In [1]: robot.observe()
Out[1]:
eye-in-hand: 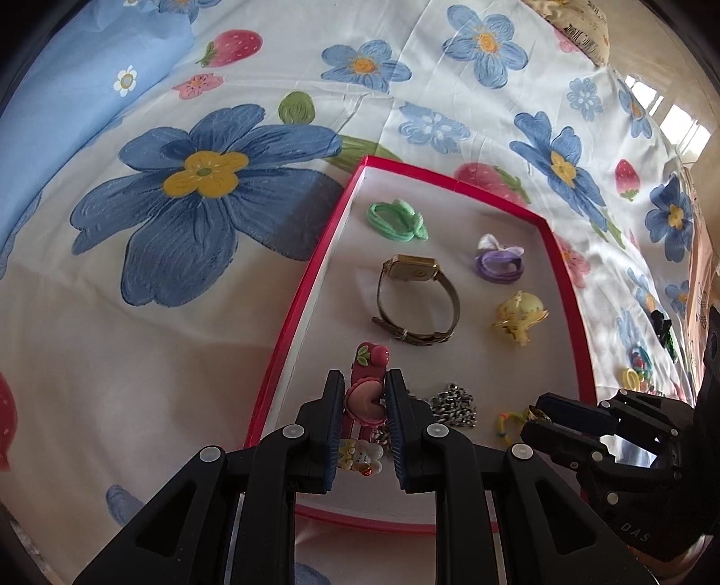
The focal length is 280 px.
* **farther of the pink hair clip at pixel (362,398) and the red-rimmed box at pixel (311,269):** The red-rimmed box.
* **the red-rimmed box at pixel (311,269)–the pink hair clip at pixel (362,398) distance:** 83 mm.
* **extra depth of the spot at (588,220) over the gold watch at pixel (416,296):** 160 mm.
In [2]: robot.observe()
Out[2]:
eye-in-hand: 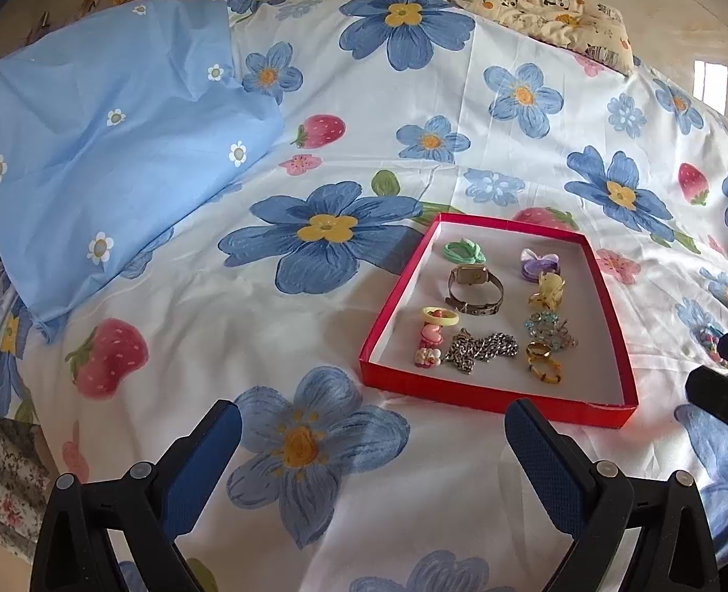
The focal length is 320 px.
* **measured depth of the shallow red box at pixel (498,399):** 193 mm.
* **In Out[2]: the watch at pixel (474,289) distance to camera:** 329 mm.
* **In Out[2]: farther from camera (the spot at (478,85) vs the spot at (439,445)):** The spot at (478,85).
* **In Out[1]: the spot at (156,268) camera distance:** 151 mm.
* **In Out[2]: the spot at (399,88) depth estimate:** 564 mm.
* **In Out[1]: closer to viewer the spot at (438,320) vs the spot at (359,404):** The spot at (359,404).
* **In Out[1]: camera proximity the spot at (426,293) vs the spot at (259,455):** The spot at (259,455).
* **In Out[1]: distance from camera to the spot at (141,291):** 141 mm.
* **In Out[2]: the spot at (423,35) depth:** 485 mm.
